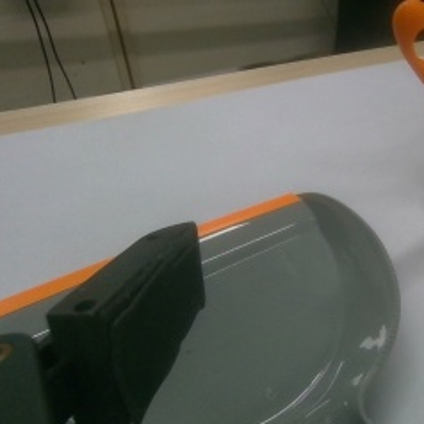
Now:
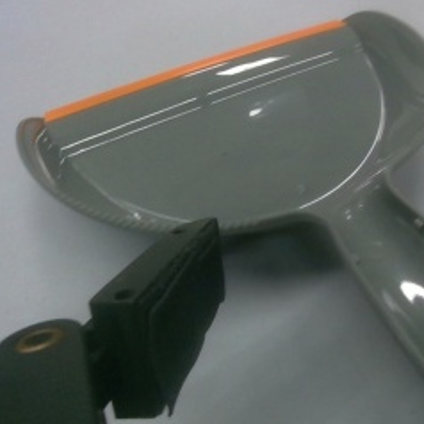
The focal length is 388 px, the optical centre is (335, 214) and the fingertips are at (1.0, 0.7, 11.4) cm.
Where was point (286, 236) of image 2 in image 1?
out of view
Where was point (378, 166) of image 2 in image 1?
[346, 374]
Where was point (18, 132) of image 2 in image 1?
out of view
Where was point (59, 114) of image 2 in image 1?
[3, 310]
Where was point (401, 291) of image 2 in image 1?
out of view
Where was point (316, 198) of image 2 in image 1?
[282, 409]
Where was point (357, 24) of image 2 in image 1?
[310, 200]
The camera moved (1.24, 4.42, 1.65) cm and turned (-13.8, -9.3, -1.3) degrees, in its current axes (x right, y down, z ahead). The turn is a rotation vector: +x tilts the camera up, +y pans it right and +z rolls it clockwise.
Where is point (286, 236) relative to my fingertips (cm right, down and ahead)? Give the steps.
Same point in image 1: out of view, so can't triangulate
Depth ≈ 15.3 cm
Right of the camera = (x - centre x) × depth / focal length = (286 - 335) × 15.3 / 388 = -1.9 cm
Down from the camera = (y - centre y) × depth / focal length = (236 - 214) × 15.3 / 388 = 0.9 cm
Offset = (right, down, depth) - fingertips = (-1.9, 0.9, 15.3) - (1.0, 0.7, 11.4) = (-2.9, 0.2, 3.9) cm
Between the fingers? no
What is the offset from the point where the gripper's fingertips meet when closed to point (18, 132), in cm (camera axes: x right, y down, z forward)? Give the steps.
Same point in image 1: out of view, so can't triangulate
Depth ≈ 18.2 cm
Right of the camera = (x - centre x) × depth / focal length = (18 - 335) × 18.2 / 388 = -14.9 cm
Down from the camera = (y - centre y) × depth / focal length = (132 - 214) × 18.2 / 388 = -3.8 cm
Offset = (right, down, depth) - fingertips = (-14.9, -3.8, 18.2) - (1.0, 0.7, 11.4) = (-15.9, -4.5, 6.8) cm
Between the fingers? no
